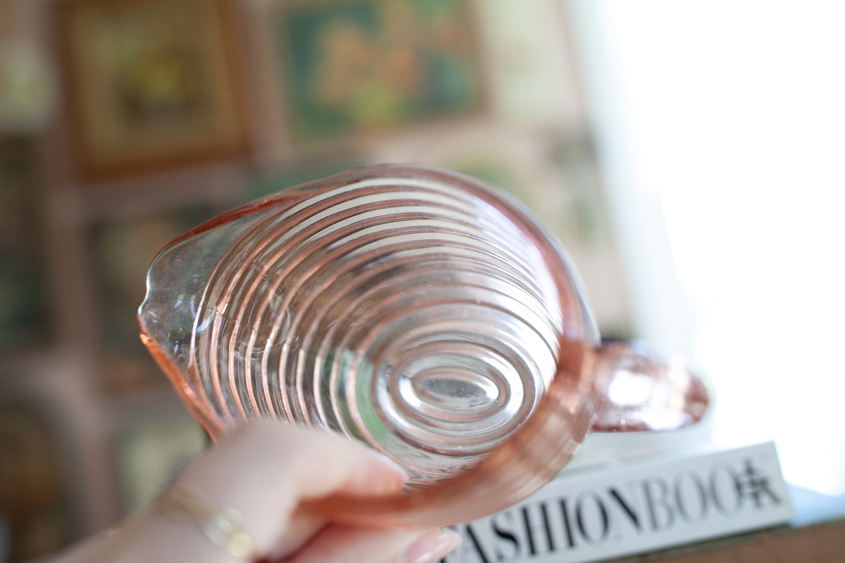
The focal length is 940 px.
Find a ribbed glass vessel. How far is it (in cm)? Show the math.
Position in the image: (385, 331)
Edges: (152, 266), (598, 394)
Apparent size = √((598 − 152)² + (394 − 266)²) = 464 px
Real size ≈ 9.7 cm
Distance from the camera = focal length × real size / apparent size = 940 × 9.7 / 464 = 19.7 cm
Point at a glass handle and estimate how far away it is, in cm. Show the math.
Position in the image: (645, 390)
Edges: (594, 375), (706, 408)
Apparent size = √((706 − 594)² + (408 − 375)²) = 117 px
Real size ≈ 2.8 cm
Distance from the camera = focal length × real size / apparent size = 940 × 2.8 / 117 = 22.5 cm
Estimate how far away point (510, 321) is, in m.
0.195
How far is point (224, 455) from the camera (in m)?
0.173
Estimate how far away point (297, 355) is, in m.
0.199
